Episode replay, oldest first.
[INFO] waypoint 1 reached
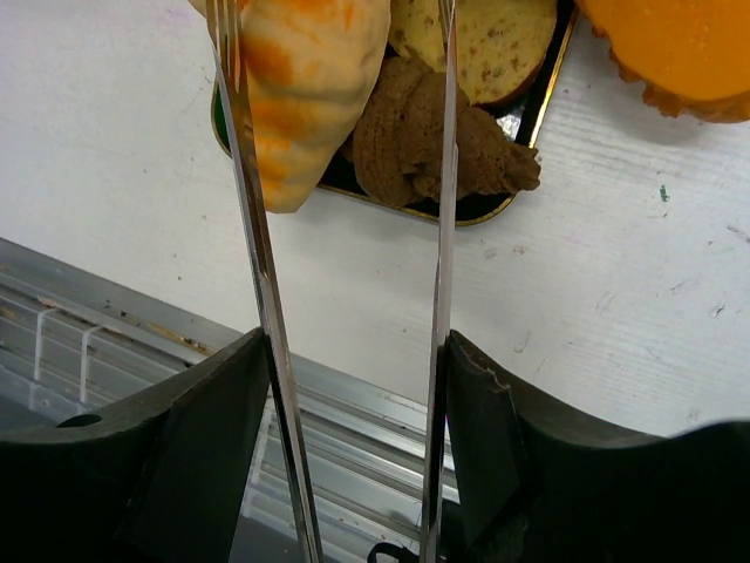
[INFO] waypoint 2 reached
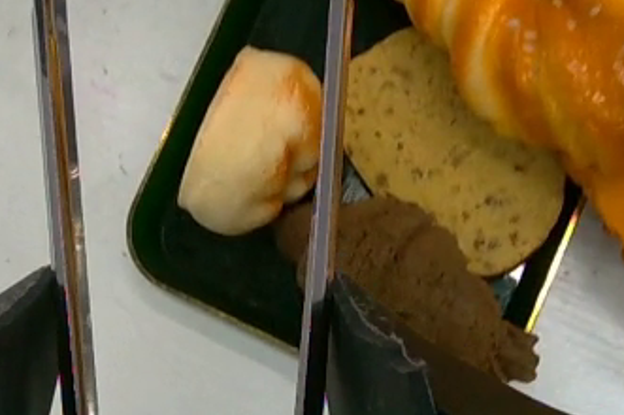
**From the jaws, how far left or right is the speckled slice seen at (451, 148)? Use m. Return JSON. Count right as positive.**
{"right_m": 0.101}

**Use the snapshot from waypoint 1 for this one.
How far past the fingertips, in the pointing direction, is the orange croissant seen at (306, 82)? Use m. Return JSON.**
{"value_m": 0.087}

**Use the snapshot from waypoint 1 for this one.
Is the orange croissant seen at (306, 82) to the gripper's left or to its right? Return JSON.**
{"value": "left"}

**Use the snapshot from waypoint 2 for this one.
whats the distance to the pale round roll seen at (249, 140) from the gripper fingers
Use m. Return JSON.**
{"value_m": 0.143}

